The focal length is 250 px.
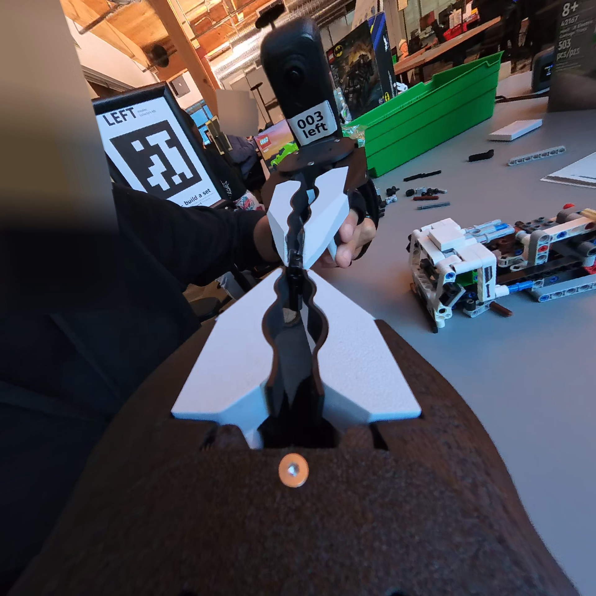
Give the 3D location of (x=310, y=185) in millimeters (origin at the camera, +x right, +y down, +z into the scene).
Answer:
(11, -100, 222)

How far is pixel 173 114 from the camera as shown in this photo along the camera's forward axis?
0.624 meters

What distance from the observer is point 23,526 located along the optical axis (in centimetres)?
19.0

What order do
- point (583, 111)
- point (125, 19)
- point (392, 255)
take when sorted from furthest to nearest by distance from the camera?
1. point (125, 19)
2. point (583, 111)
3. point (392, 255)

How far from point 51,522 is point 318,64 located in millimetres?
414

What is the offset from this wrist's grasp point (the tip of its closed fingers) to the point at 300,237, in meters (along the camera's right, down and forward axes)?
(0.003, -0.024, 0.007)

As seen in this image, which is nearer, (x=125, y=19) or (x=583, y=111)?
(x=583, y=111)

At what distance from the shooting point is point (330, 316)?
0.318 feet

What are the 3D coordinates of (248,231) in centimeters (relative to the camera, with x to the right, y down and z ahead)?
(-9.1, -12.1, 45.6)

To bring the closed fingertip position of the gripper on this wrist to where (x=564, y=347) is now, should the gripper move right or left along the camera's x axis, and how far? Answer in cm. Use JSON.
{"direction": "right", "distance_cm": 17.3}

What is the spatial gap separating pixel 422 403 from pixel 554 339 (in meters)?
0.173

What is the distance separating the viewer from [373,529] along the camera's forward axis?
0.042 metres

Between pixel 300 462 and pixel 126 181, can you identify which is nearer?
pixel 300 462

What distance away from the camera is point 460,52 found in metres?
2.658

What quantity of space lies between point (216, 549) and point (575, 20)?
2.147 ft

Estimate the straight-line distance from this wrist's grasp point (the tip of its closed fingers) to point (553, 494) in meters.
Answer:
0.168

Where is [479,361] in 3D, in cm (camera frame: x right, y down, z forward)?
(13.0, 4.6, 17.8)

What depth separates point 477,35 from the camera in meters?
2.627

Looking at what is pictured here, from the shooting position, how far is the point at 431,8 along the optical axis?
4.524m

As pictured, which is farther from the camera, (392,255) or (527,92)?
(527,92)

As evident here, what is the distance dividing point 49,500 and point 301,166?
34.6 cm

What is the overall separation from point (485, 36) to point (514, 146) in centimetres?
396.4

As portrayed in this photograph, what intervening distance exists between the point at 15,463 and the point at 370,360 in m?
0.287

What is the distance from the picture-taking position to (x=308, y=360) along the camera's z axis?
247mm

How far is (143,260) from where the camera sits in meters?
0.326

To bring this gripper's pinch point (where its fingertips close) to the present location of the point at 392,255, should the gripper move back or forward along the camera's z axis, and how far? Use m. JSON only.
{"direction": "forward", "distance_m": 0.166}

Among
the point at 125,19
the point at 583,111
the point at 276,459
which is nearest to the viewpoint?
the point at 276,459
